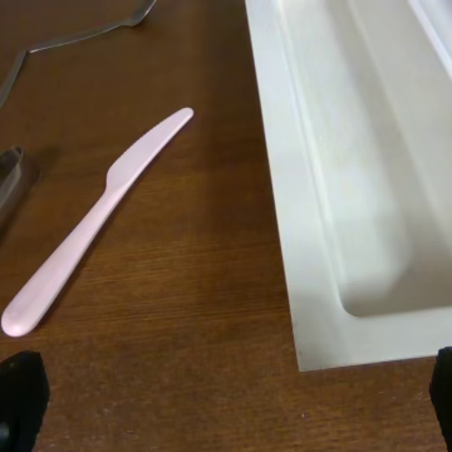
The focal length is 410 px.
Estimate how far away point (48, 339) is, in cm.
21.0
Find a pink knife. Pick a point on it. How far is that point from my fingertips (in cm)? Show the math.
Where the fingertips would meet: at (238, 371), depth ~ 9.5 cm
Pink knife: at (33, 300), depth ~ 21.8 cm
Ahead = object depth - fingertip depth = 21.8 - 9.5 = 12.3 cm
Right of the fingertips ~ -11.2 cm
Down from the fingertips ~ 0.6 cm
Total distance = sqrt(ahead**2 + right**2 + down**2) = sqrt(12.3**2 + (-11.2)**2 + 0.6**2) = 16.6 cm
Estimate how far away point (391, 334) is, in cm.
14.5
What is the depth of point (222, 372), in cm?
18.8
